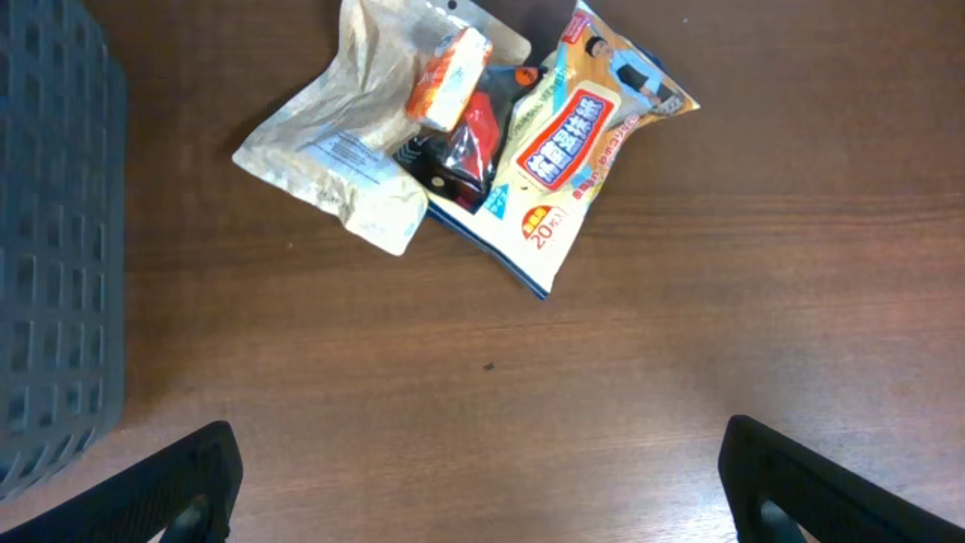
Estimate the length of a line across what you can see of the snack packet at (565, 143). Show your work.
True size ≈ 19.9 cm
Endpoints: (483, 246), (640, 51)
Size in the image = sqrt((640 - 483)^2 + (246 - 51)^2) = 250 px
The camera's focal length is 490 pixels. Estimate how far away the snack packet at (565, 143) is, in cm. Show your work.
Depth = focal length * true size / size in the image = 490 * 19.9 / 250 = 39.0 cm
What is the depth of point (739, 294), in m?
0.426
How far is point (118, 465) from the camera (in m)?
0.366
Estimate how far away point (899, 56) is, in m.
0.475
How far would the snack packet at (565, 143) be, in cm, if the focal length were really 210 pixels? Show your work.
Depth = focal length * true size / size in the image = 210 * 19.9 / 250 = 16.7 cm
